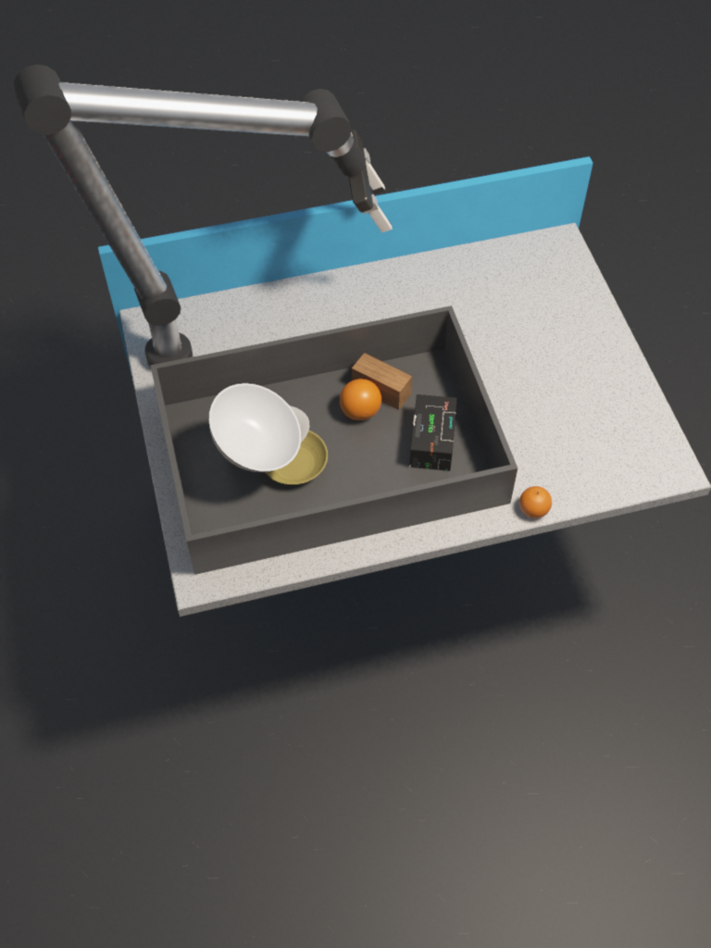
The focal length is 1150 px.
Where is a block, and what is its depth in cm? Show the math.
Position in the image: (384, 380)
Edges: (352, 366), (409, 395)
Span in pixels = √((409 − 352)² + (395 − 366)²) = 64 px
True span ≈ 12.5 cm
Distance = focal length × true span ÷ span in pixels = 1150 × 12.5 ÷ 64 = 224.6 cm
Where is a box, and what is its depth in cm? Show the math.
Position in the image: (433, 432)
Edges: (429, 469), (436, 396)
Span in pixels = √((436 − 429)² + (469 − 396)²) = 73 px
True span ≈ 14.3 cm
Distance = focal length × true span ÷ span in pixels = 1150 × 14.3 ÷ 73 = 225.3 cm
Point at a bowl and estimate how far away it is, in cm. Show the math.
Position in the image: (254, 428)
Edges: (210, 428), (299, 428)
Span in pixels = 299 − 210 = 89 px
True span ≈ 16.4 cm
Distance = focal length × true span ÷ span in pixels = 1150 × 16.4 ÷ 89 = 211.9 cm
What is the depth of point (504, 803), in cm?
254.7
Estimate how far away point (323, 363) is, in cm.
229.9
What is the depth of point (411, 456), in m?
2.167
